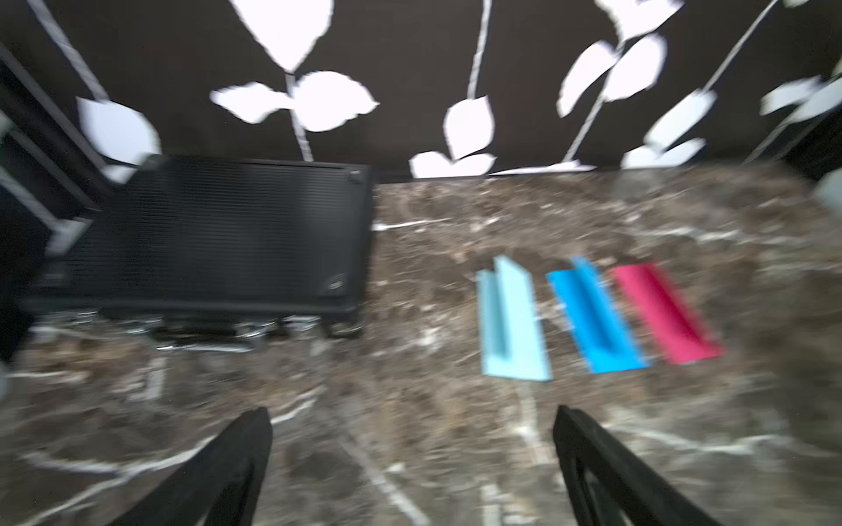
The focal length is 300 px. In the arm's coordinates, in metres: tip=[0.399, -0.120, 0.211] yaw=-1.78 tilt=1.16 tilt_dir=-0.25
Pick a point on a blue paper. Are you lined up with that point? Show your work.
Blue paper: pixel (603, 338)
Spot straight below the gripper: (392, 477)
Gap right in the image ≈ 0.226 m
Gap up in the image ≈ 0.119 m
Image right, in the arm's axes = (cos(yaw), sin(yaw)) = (cos(-1.78), sin(-1.78)) = (-0.208, -0.978)
Image up, in the arm's axes = (-sin(yaw), cos(yaw)) = (0.978, -0.208)
Move = gap right × image right + gap up × image up = 0.226 × (-0.208, -0.978) + 0.119 × (0.978, -0.208) = (0.069, -0.246) m
New position = tip + move = (0.399, -0.120) + (0.069, -0.246) = (0.468, -0.366) m
Distance to move = √(0.069² + (-0.246)²) = 0.255 m
Lined up (within 0.02 m)? 0.255 ≥ 0.02, so no
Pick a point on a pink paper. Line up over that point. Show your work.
Pink paper: pixel (682, 338)
Spot straight below the gripper: (392, 477)
Gap right in the image ≈ 0.319 m
Gap up in the image ≈ 0.121 m
Image right, in the arm's axes = (cos(yaw), sin(yaw)) = (cos(-1.78), sin(-1.78)) = (-0.208, -0.978)
Image up, in the arm's axes = (-sin(yaw), cos(yaw)) = (0.978, -0.208)
Move = gap right × image right + gap up × image up = 0.319 × (-0.208, -0.978) + 0.121 × (0.978, -0.208) = (0.052, -0.337) m
New position = tip + move = (0.399, -0.120) + (0.052, -0.337) = (0.451, -0.457) m
Distance to move = √(0.052² + (-0.337)²) = 0.341 m
Lined up already (within 0.02 m)? 0.341 ≥ 0.02, so no
